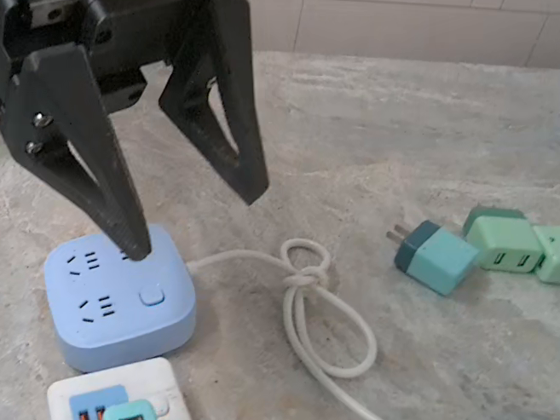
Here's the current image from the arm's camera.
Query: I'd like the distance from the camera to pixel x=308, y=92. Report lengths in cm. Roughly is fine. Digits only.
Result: 72
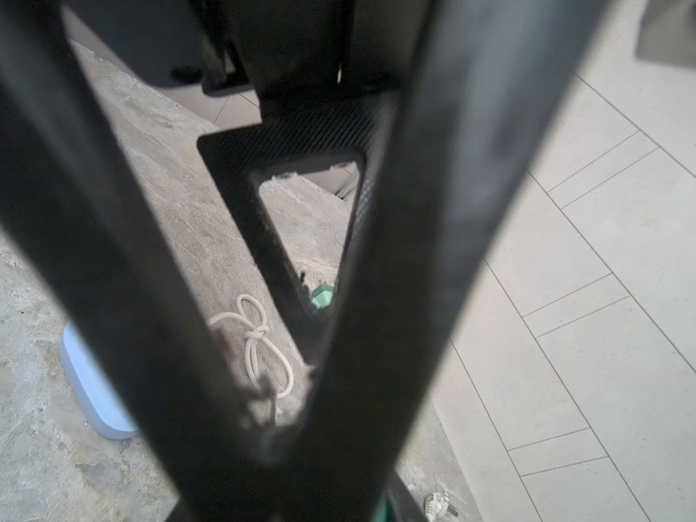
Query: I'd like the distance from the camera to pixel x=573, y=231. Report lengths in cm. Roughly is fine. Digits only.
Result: 61
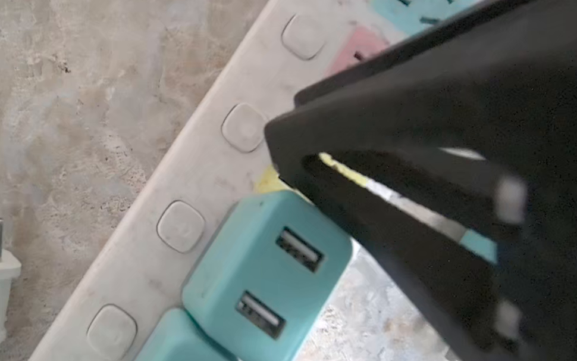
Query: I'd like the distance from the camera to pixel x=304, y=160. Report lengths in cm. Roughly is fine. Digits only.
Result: 11
